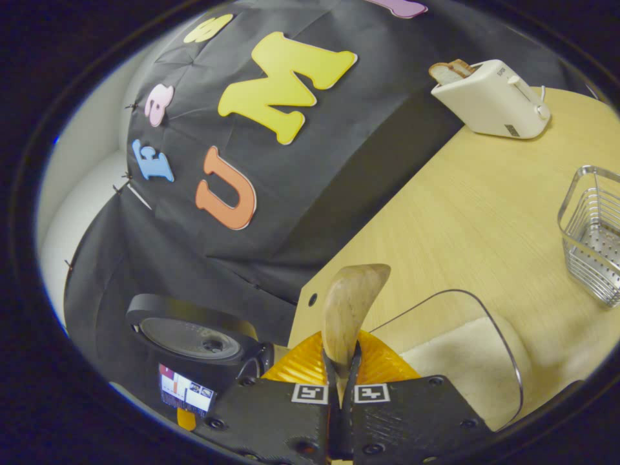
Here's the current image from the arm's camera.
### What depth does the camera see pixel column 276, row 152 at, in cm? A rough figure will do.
61 centimetres

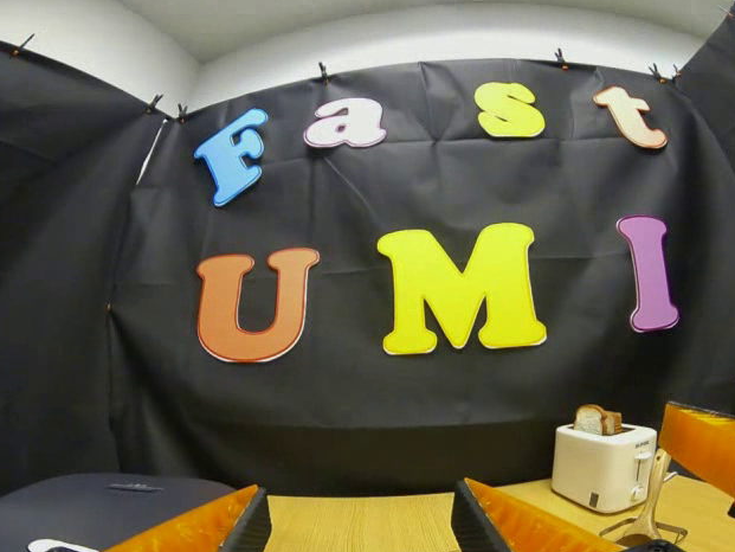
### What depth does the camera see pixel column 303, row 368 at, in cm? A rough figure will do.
75 centimetres

